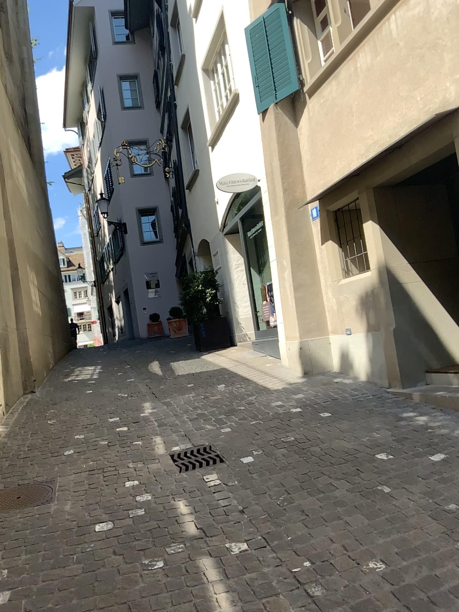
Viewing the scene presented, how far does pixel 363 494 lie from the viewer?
3061 mm

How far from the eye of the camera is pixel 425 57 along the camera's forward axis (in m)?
4.36

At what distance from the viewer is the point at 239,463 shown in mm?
3824

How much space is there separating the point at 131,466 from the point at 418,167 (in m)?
3.68

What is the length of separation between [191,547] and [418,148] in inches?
148

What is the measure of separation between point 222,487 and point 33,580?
4.32 ft

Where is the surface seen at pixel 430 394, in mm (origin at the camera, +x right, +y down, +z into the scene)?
(1898, 856, 4840)

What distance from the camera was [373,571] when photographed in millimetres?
2326

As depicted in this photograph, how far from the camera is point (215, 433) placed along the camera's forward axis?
4621 millimetres

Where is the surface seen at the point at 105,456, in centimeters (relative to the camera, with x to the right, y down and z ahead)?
(-105, 127, 426)

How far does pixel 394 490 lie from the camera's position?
3.06 meters

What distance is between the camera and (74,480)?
3.77m

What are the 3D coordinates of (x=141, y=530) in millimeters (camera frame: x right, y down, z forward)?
(-509, 1289, 2902)

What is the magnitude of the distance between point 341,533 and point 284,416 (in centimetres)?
216

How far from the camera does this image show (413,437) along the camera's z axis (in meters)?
3.85

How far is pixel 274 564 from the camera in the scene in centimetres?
249
